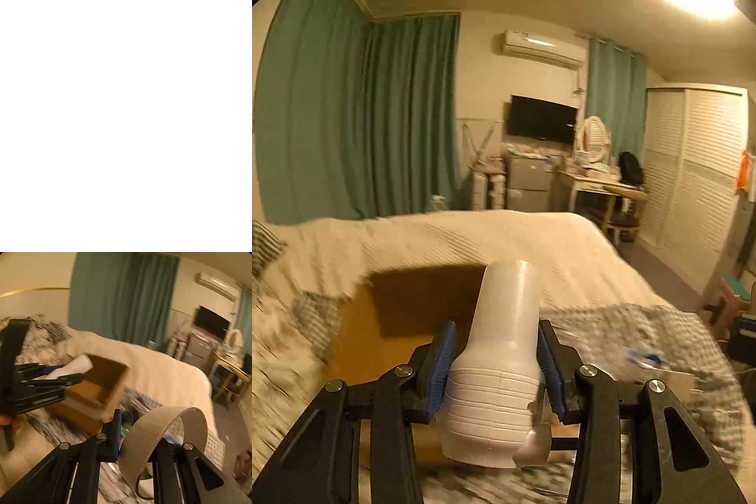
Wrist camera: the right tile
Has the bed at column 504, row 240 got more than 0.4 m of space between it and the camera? Yes.
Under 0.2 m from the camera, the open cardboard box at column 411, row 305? No.
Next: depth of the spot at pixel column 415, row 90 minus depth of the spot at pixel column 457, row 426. Looks like 1.82 m.
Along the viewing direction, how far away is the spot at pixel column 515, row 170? The camera is 2.10 m from the spot at pixel column 515, row 170.
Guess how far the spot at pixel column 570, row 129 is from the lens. Roughly 2.31 m.
